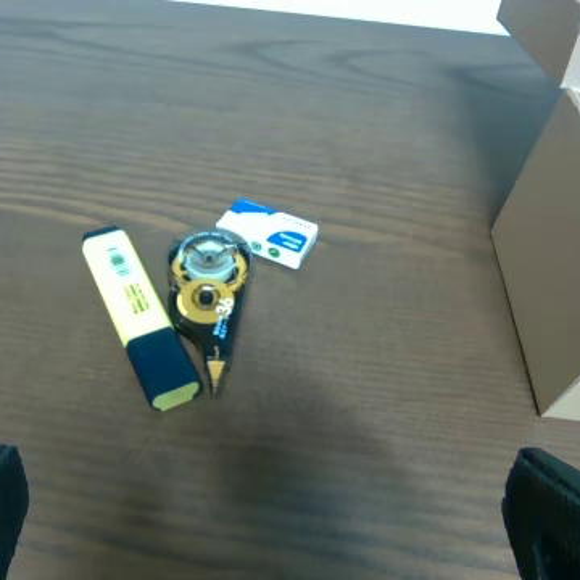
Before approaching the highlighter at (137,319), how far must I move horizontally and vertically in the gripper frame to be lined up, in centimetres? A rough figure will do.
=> Left: 6 centimetres, then down: 5 centimetres
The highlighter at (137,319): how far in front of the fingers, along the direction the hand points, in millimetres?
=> ~149 millimetres
